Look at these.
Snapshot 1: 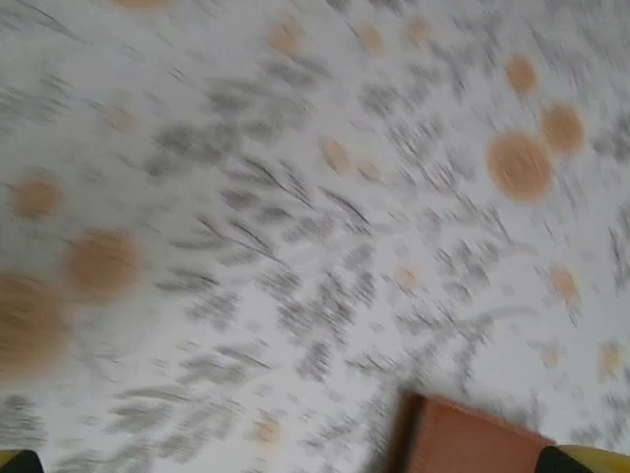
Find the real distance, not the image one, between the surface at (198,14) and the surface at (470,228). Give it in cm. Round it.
17 centimetres
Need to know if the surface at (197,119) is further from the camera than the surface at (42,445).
Yes
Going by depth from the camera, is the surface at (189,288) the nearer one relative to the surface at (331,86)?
Yes
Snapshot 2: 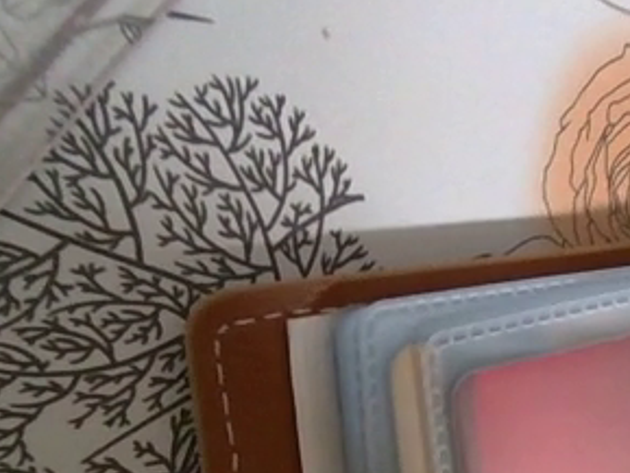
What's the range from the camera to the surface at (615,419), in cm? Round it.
9 centimetres
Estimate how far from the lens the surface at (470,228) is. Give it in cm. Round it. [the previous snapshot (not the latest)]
29 centimetres
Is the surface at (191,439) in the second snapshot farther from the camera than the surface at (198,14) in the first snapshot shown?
No
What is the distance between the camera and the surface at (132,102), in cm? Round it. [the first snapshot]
24 centimetres
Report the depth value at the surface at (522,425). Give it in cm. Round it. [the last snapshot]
9 centimetres
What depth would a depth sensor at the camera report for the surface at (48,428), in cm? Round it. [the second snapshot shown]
9 centimetres
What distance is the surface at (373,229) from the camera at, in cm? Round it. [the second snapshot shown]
10 centimetres
